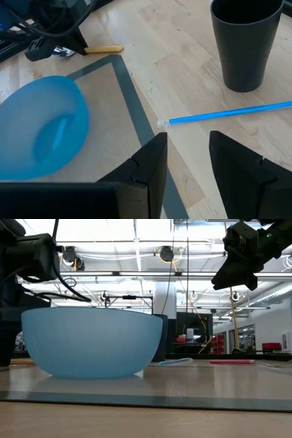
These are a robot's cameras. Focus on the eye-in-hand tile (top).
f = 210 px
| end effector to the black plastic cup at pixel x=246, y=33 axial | 14 centimeters |
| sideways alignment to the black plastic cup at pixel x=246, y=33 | right: 7 centimeters |
